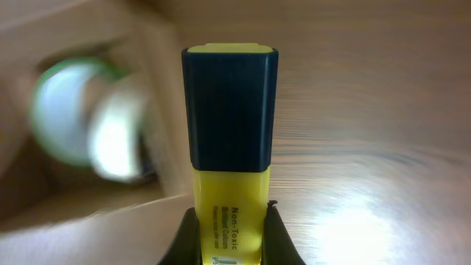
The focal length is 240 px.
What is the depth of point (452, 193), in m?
0.253
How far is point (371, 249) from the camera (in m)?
0.273
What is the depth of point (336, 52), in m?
0.231
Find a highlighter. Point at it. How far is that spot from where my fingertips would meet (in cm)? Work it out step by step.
Where the fingertips would meet: at (232, 219), depth ≈ 9.5 cm
Highlighter: at (229, 69), depth ≈ 6.0 cm
Forward = object depth - fingertip depth = 6.0 - 9.5 = -3.5 cm
Right of the fingertips ≈ -0.1 cm
Down from the fingertips ≈ -5.0 cm
Distance = sqrt(forward^2 + right^2 + down^2) = sqrt((-3.5)^2 + (-0.1)^2 + (-5.0)^2) = 6.1 cm
